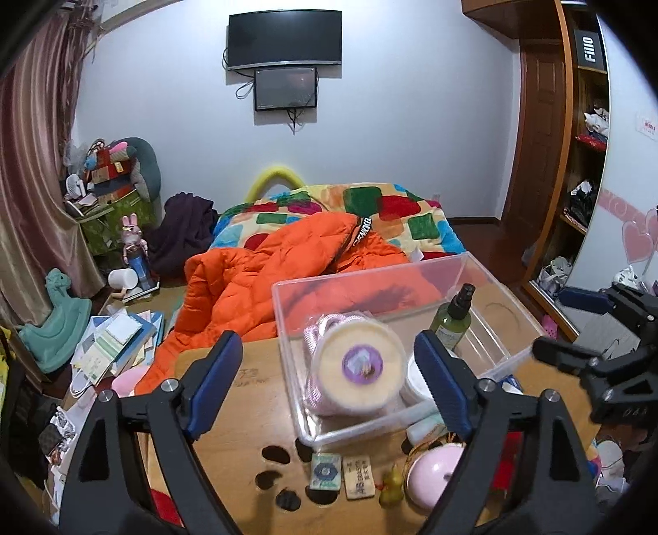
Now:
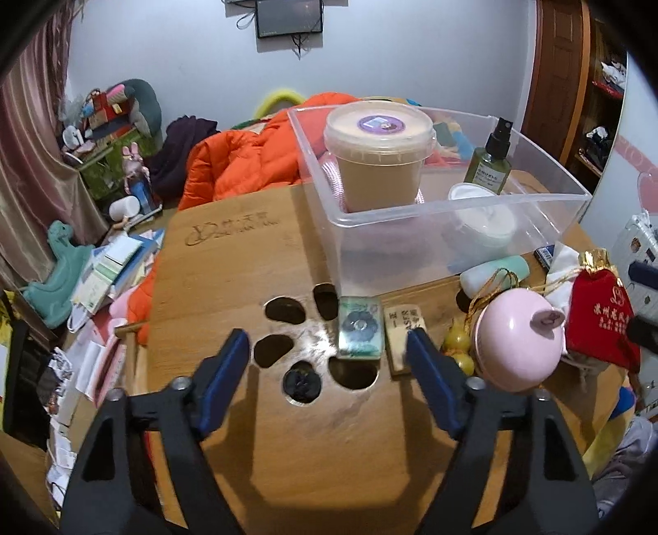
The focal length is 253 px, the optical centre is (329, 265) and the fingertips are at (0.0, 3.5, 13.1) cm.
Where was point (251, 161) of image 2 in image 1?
[244, 296]
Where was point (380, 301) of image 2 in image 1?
[341, 453]
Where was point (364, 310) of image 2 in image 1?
[329, 461]
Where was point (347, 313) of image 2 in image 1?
[317, 463]
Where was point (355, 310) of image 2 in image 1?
[323, 461]
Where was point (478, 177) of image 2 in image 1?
[438, 334]
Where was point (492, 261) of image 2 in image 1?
[436, 414]
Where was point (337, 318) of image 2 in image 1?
[310, 463]
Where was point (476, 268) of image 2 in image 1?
[420, 423]
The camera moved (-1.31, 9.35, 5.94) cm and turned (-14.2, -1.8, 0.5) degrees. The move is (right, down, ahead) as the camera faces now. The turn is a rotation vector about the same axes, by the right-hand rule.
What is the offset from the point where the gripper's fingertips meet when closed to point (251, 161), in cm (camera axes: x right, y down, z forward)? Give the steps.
In image 1: (244, 296)
Lens distortion: too large to triangulate
Depth ≈ 30.3 cm
Right of the camera ≈ -10.2 cm
Down from the camera ≈ -13.8 cm
From the fingertips = (right, down, depth) - fingertips = (-10.2, -13.8, 30.3) - (0.0, 3.5, 13.1) = (-10.2, -17.3, 17.2) cm
If I closed now, would that point be between the fingertips? no
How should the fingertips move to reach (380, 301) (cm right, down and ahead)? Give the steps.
In image 1: (341, 453)
Lens distortion: too large to triangulate
Depth ≈ 14.4 cm
Right of the camera = (x - centre x) × depth / focal length = (380 - 329) × 14.4 / 253 = 2.9 cm
Down from the camera = (y - centre y) × depth / focal length = (301 - 265) × 14.4 / 253 = 2.0 cm
From the fingertips = (right, down, depth) - fingertips = (2.9, 2.0, 14.4) - (0.0, 3.5, 13.1) = (2.9, -1.5, 1.3) cm
If I closed now, would that point be between the fingertips? no
